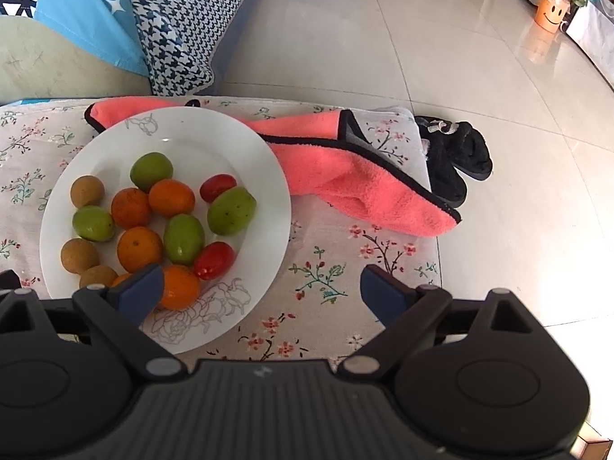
direction to move the pink towel near 325,155 to reach the small red fruit near 217,257, left or right: left
Since the white plate near 204,143 won't move, the pink towel near 325,155 must go to the left in the image to meet it.
Considering only the image's vertical axis, the way the pink towel near 325,155 lies from the small red fruit near 217,257 is up.
The answer for where the small red fruit near 217,257 is vertically in the image relative to the white plate near 204,143 is down.
